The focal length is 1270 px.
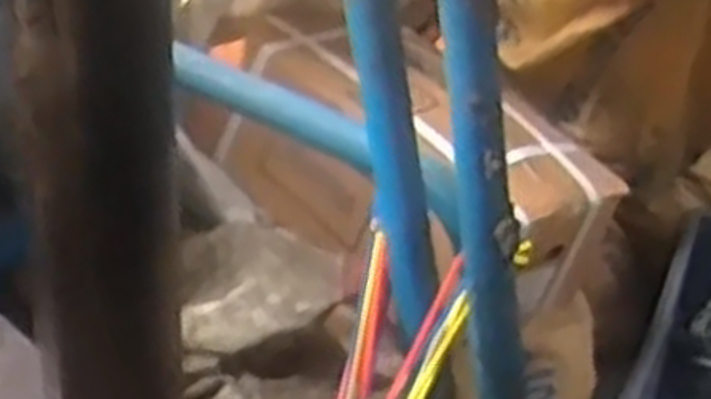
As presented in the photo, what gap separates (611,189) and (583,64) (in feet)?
0.448

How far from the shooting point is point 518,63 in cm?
126.6

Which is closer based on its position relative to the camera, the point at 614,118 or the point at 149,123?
the point at 149,123

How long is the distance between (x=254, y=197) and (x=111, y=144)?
0.701 metres

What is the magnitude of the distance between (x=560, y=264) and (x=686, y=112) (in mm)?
222

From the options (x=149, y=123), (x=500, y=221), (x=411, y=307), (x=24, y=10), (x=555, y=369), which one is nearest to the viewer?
(x=24, y=10)

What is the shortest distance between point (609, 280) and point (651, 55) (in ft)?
1.003

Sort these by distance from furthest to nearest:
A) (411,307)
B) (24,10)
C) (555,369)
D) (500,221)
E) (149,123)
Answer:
(555,369) > (411,307) > (500,221) > (149,123) > (24,10)

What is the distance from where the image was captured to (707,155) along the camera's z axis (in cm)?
146.1

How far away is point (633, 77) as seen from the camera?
4.013ft

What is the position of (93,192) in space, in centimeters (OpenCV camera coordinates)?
(-10.5, -0.3, 50.9)

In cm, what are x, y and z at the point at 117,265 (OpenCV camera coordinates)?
(-10.0, 2.8, 53.3)

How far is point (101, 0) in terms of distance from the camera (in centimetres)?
46.7

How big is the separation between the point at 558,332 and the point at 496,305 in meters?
0.572

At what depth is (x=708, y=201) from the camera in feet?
4.822

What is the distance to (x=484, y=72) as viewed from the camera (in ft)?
1.888

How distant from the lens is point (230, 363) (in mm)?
846

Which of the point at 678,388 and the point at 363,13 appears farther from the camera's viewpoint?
the point at 678,388

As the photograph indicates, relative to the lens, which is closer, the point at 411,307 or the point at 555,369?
the point at 411,307

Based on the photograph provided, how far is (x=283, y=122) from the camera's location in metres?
0.739

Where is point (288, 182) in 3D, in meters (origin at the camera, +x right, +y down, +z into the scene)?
(-0.062, -0.015, 1.177)

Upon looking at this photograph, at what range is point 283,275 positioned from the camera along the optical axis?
0.872m

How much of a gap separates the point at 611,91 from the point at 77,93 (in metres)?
0.842
